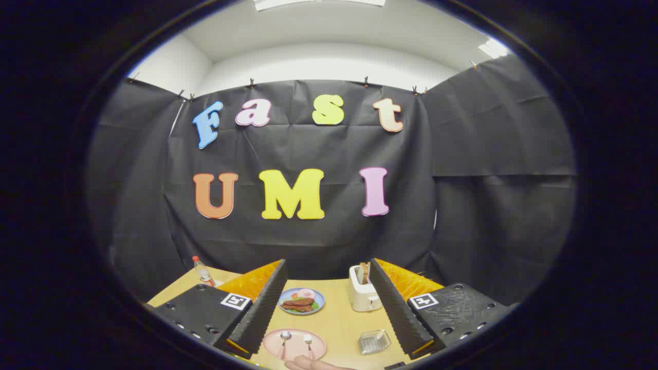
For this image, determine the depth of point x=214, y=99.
approximately 753 millimeters
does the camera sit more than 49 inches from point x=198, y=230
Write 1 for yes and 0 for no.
0
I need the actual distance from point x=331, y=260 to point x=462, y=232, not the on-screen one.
approximately 764 millimeters
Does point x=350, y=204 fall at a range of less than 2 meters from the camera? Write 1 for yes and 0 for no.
1
